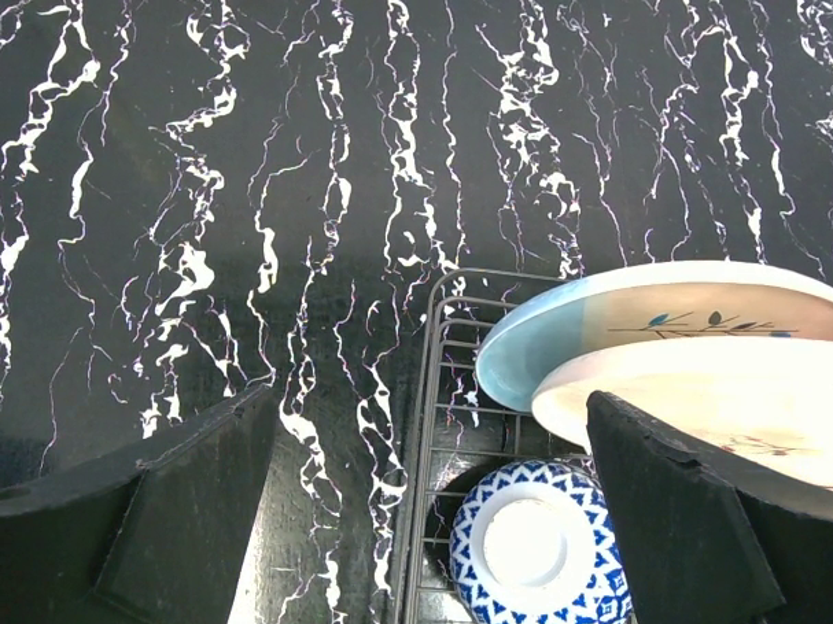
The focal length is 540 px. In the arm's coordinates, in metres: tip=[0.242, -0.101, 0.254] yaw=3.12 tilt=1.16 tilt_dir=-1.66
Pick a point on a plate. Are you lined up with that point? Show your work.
Plate: pixel (681, 298)
Spot straight below the gripper: (383, 457)
Gap right in the image ≈ 0.125 m
Gap up in the image ≈ 0.065 m
Image right, in the arm's axes = (cos(yaw), sin(yaw)) = (cos(3.12), sin(3.12)) = (-1.000, 0.022)
Image up, in the arm's axes = (-sin(yaw), cos(yaw)) = (-0.022, -1.000)
Move = gap right · image right + gap up · image up = 0.125 · (-1.000, 0.022) + 0.065 · (-0.022, -1.000) = (-0.126, -0.062) m
Goal = tip + move = (0.242, -0.101) + (-0.126, -0.062) = (0.116, -0.163) m
Distance to move = √((-0.126)² + (-0.062)²) = 0.140 m
Lined up (within 0.02 m)? 0.140 ≥ 0.02, so no
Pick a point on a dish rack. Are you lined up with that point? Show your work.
Dish rack: pixel (468, 435)
Spot straight below the gripper: (383, 457)
Gap right in the image ≈ 0.062 m
Gap up in the image ≈ 0.017 m
Image right, in the arm's axes = (cos(yaw), sin(yaw)) = (cos(3.12), sin(3.12)) = (-1.000, 0.022)
Image up, in the arm's axes = (-sin(yaw), cos(yaw)) = (-0.022, -1.000)
Move = gap right · image right + gap up · image up = 0.062 · (-1.000, 0.022) + 0.017 · (-0.022, -1.000) = (-0.062, -0.016) m
Goal = tip + move = (0.242, -0.101) + (-0.062, -0.016) = (0.180, -0.117) m
Distance to move = √((-0.062)² + (-0.016)²) = 0.064 m
Lined up (within 0.02 m)? 0.064 ≥ 0.02, so no
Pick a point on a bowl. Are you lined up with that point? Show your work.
Bowl: pixel (538, 576)
Spot straight below the gripper: (383, 457)
Gap right in the image ≈ 0.077 m
Gap up in the image ≈ -0.065 m
Image right, in the arm's axes = (cos(yaw), sin(yaw)) = (cos(3.12), sin(3.12)) = (-1.000, 0.022)
Image up, in the arm's axes = (-sin(yaw), cos(yaw)) = (-0.022, -1.000)
Move = gap right · image right + gap up · image up = 0.077 · (-1.000, 0.022) + (-0.065) · (-0.022, -1.000) = (-0.076, 0.067) m
Goal = tip + move = (0.242, -0.101) + (-0.076, 0.067) = (0.166, -0.034) m
Distance to move = √((-0.076)² + 0.067²) = 0.101 m
Lined up (within 0.02 m)? 0.101 ≥ 0.02, so no
